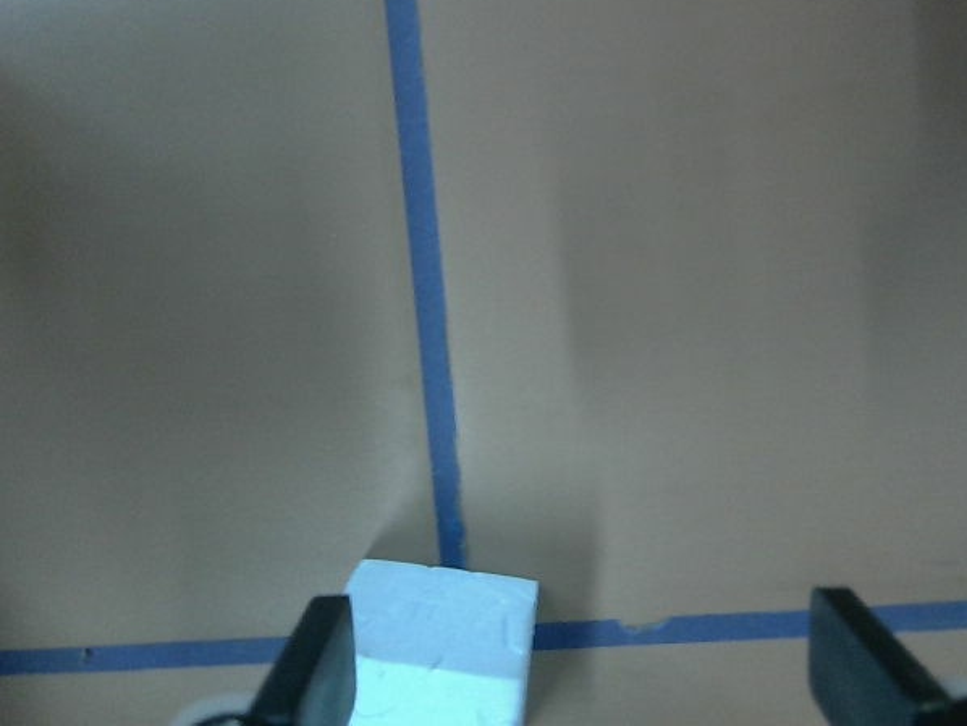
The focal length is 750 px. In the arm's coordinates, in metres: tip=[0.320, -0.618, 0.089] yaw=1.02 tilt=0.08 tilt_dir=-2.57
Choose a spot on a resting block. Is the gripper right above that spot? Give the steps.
Resting block: at (443, 636)
Spot straight below the gripper: (579, 494)
Offset right in the picture ≈ -0.039 m
Offset up in the picture ≈ -0.030 m
Picture right, in the arm's axes = (cos(yaw), sin(yaw)) = (cos(1.02), sin(1.02)) = (0.523, 0.852)
Picture up, in the arm's axes = (-sin(yaw), cos(yaw)) = (-0.852, 0.523)
Move = offset right × picture right + offset up × picture up = -0.039 × (0.523, 0.852) + (-0.030) × (-0.852, 0.523) = (0.005, -0.049) m
Goal = tip + move = (0.320, -0.618) + (0.005, -0.049) = (0.325, -0.667) m
Distance to move = √(0.005² + (-0.049)²) = 0.049 m
Lined up (within 0.02 m)? 0.049 ≥ 0.02, so no
